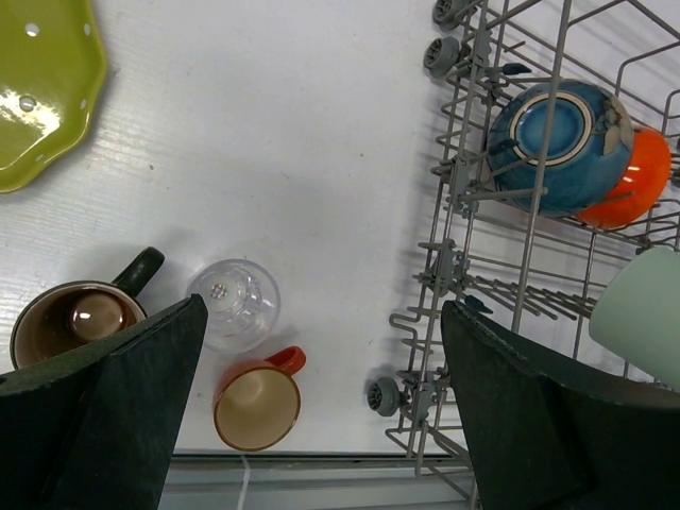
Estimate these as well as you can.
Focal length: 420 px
- In order to align with the yellow-green plate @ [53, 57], should the arm translate left or right? Tell me briefly.
- Measured against the claw, the yellow-green plate lies left.
- Give the distance from the end effector fingertips to the dark brown mug. Use a full sentence.
- The distance from the fingertips to the dark brown mug is 229 mm.
- Looking at the gripper, is the blue bowl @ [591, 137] off to its left or its right? Use a full sentence.
- In the photo, the blue bowl is found to the right of the gripper.
